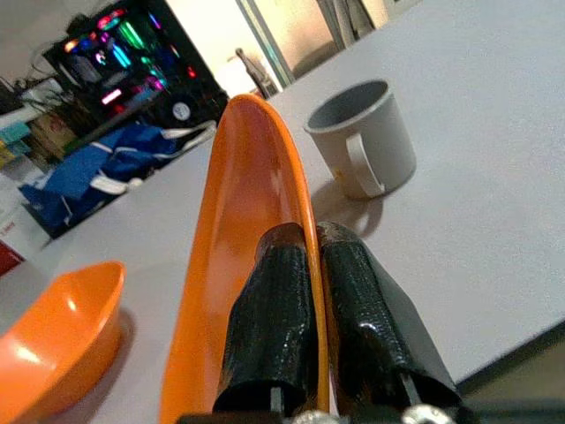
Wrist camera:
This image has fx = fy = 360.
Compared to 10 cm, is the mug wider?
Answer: no
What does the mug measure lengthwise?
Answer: 10.3 cm
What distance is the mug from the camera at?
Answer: 27.2 cm
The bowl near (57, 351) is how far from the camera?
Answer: 38.3 cm
